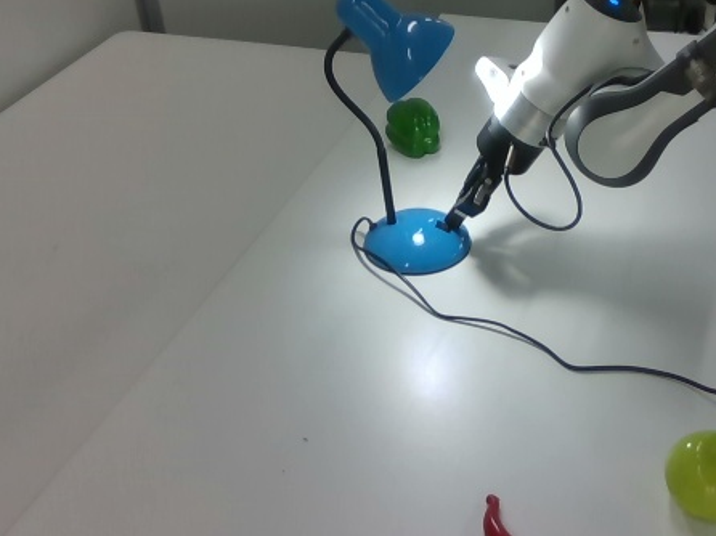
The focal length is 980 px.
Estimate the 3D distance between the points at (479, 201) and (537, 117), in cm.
12.9
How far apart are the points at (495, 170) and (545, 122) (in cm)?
9.3
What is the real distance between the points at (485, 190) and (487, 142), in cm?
5.9
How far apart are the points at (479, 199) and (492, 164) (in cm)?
4.5
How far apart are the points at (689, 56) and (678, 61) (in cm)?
1.1
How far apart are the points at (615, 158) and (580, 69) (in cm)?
12.1
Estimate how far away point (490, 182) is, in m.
1.16
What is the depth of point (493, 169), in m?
1.15
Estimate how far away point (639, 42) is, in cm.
102.9
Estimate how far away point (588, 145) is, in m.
0.99
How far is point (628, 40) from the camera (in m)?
1.02
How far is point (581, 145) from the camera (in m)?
0.99
